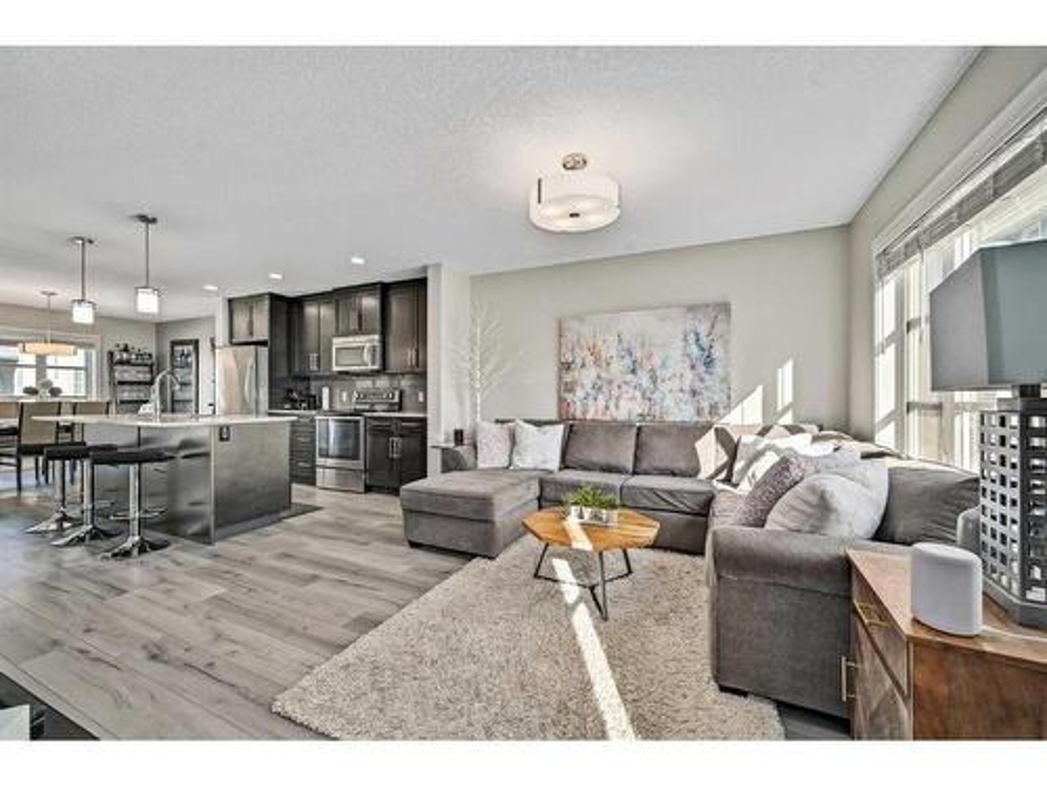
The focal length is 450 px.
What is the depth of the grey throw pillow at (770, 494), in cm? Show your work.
Edges: (802, 454), (740, 525)
Real span ≈ 39.0 cm
Apparent span = √((802 − 740)² + (525 − 454)²) = 94 px
Distance = focal length × real span / apparent span = 450 × 39.0 / 94 = 186.7 cm
